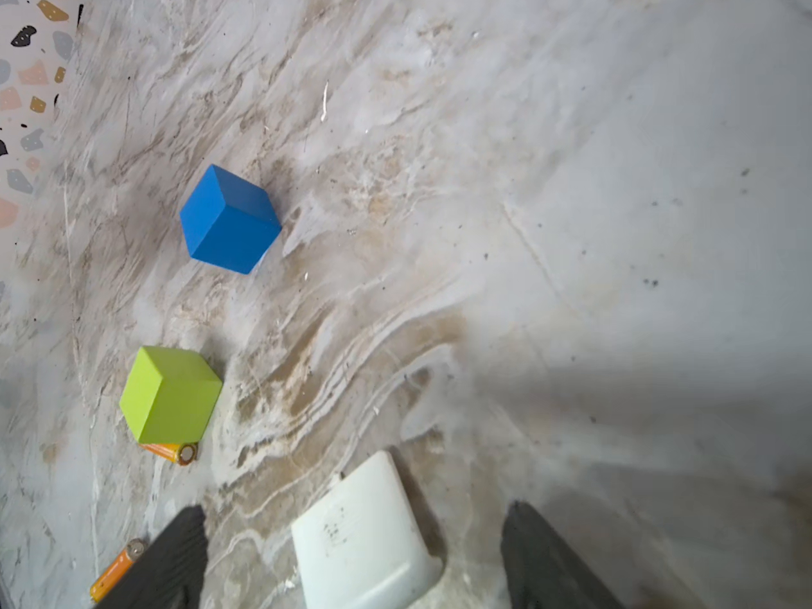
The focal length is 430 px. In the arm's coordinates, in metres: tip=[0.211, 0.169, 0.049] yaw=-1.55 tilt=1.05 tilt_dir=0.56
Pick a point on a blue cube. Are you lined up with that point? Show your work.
Blue cube: pixel (230, 222)
Where the gripper would land if lowered vertically: (437, 513)
Offset right in the picture ≈ -0.075 m
Offset up in the picture ≈ 0.101 m
Picture right, in the arm's axes = (cos(yaw), sin(yaw)) = (cos(-1.55), sin(-1.55)) = (0.021, -1.000)
Picture up, in the arm's axes = (-sin(yaw), cos(yaw)) = (1.000, 0.021)
Move = offset right · picture right + offset up · picture up = -0.075 · (0.021, -1.000) + 0.101 · (1.000, 0.021) = (0.099, 0.077) m
Goal = tip + move = (0.211, 0.169) + (0.099, 0.077) = (0.310, 0.246) m
Distance to move = √(0.099² + 0.077²) = 0.125 m
Lined up (within 0.02 m)? 0.125 ≥ 0.02, so no
